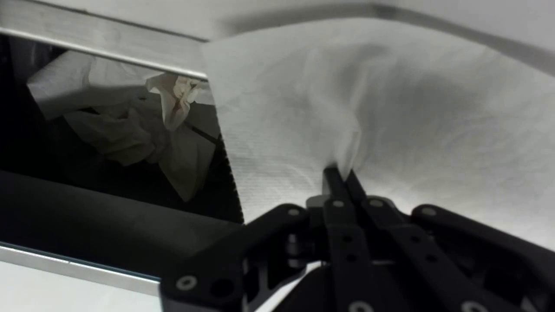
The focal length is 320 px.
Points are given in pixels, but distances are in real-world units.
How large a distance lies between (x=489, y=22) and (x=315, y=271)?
0.123 metres

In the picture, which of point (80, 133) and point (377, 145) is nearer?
point (377, 145)

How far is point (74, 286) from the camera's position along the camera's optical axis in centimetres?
24.4

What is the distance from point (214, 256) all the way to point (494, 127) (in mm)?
147

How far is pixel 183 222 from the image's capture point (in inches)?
10.94

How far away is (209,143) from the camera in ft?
1.283

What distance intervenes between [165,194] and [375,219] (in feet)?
1.175

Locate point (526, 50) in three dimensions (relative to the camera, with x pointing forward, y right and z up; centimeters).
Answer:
(13.7, 10.6, 4.6)

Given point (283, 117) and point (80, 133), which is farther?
point (80, 133)

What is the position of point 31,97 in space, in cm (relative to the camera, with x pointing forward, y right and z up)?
(34.7, -27.0, 6.5)

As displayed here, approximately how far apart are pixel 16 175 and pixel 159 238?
0.153m

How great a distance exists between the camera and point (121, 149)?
1.383 feet

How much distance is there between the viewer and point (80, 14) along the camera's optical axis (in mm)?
146

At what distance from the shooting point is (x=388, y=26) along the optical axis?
0.455 ft

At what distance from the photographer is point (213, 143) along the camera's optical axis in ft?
1.292

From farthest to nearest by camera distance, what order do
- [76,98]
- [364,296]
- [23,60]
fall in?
[76,98]
[23,60]
[364,296]

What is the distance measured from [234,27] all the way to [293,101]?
0.044m

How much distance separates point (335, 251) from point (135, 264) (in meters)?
0.194

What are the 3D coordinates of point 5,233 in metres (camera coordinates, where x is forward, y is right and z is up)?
(0.234, -0.201, -0.056)

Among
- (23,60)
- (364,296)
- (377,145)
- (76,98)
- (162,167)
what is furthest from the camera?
(162,167)

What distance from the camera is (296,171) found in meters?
0.170

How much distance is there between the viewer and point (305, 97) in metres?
0.157

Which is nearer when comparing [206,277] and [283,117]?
[206,277]
